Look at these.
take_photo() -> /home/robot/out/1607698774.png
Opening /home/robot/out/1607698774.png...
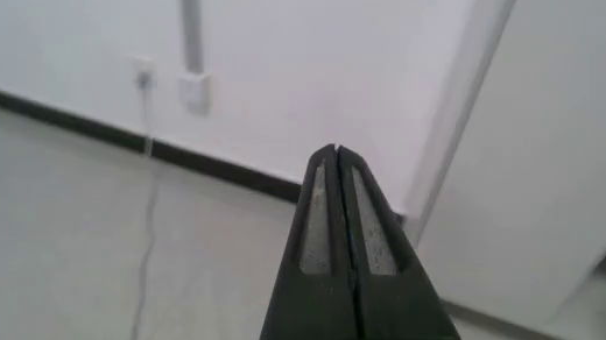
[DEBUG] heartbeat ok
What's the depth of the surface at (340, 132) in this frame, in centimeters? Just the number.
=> 74.1
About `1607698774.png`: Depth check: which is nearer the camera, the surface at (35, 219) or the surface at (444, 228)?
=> surface at (444, 228)
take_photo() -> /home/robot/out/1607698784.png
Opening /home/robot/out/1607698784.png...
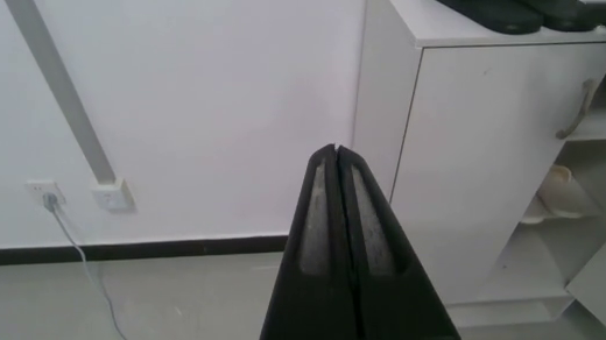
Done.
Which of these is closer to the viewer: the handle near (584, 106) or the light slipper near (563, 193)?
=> handle
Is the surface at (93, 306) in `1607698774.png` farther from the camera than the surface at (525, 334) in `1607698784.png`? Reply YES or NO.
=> NO
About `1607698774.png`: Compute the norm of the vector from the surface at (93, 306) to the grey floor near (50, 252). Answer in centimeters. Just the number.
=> 16.8
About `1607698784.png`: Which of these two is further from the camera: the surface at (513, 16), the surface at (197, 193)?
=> surface at (197, 193)
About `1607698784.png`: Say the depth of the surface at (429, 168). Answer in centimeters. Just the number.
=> 46.0
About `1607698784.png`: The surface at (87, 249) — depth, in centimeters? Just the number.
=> 85.4
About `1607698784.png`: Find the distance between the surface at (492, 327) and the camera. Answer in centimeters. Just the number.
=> 82.5
